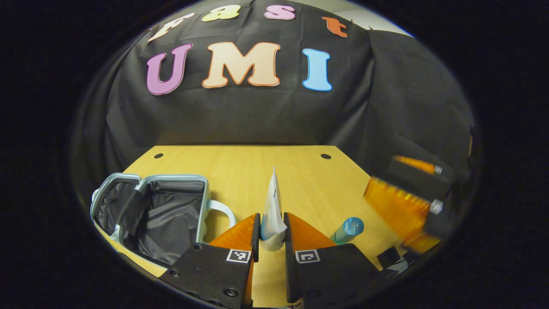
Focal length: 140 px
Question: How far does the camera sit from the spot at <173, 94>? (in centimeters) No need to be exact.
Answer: 47

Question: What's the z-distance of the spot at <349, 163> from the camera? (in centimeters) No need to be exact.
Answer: 59

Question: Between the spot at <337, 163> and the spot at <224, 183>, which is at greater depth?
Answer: spot at <337, 163>

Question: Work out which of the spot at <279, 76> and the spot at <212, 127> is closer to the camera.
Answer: spot at <279, 76>

